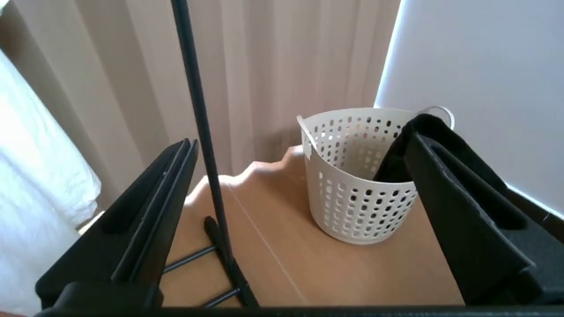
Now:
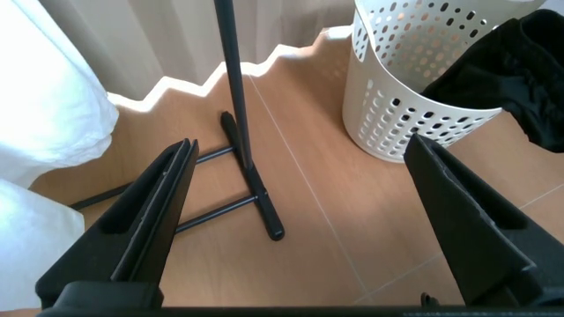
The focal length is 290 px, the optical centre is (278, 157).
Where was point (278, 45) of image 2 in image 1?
[253, 162]
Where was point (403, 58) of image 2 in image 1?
[352, 159]
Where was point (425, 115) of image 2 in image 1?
[366, 193]
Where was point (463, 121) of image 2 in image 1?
[397, 195]
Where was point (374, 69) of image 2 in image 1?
[319, 163]
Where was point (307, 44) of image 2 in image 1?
[277, 159]
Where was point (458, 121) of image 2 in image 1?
[393, 194]
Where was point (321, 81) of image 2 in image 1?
[289, 185]
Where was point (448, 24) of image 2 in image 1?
[375, 130]
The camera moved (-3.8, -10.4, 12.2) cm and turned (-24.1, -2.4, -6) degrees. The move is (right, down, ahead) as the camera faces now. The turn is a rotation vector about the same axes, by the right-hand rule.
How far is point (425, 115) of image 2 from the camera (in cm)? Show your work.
In image 1: (366, 193)
Lens distortion: small
Without the rotation = (366, 193) rotated by (24.1, 2.4, 6) degrees = (385, 78)
Shift in x = 385 − 425 = -40 px
Pixels from centre = 385 − 278 = 107 px
Depth = (focal length × move right − pixels from centre × move ahead) ÷ shift = (290 × (-3.8) − 107 × 12.2) ÷ (-40) = (-1102 − 1305.4) ÷ (-40) = -2407.4 ÷ (-40) = 60.2 cm
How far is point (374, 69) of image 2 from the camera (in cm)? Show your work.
In image 1: (319, 163)
Lens distortion: small
Without the rotation = (319, 163) rotated by (24.1, 2.4, 6) degrees = (341, 40)
Shift in x = 341 − 374 = -33 px
Pixels from centre = 341 − 278 = 63 px
Depth = (focal length × move right − pixels from centre × move ahead) ÷ shift = (290 × (-3.8) − 63 × 12.2) ÷ (-33) = (-1102 − 768.6) ÷ (-33) = -1870.6 ÷ (-33) = 56.7 cm
